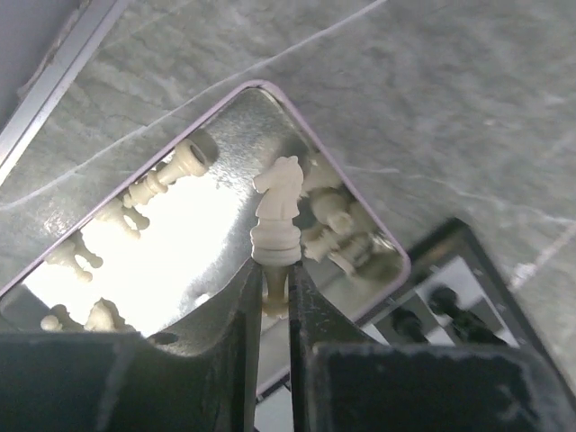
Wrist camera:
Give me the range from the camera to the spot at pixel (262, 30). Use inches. Roughly 7.5 in.
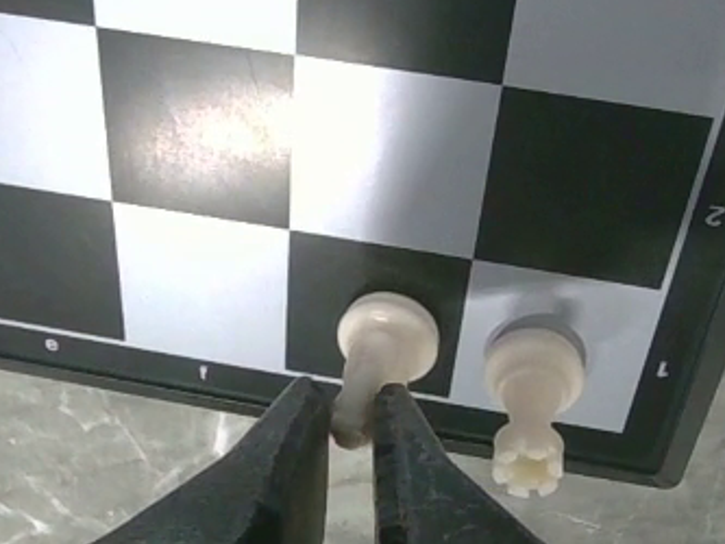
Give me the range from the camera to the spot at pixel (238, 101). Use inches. Roughly 5.9 in.
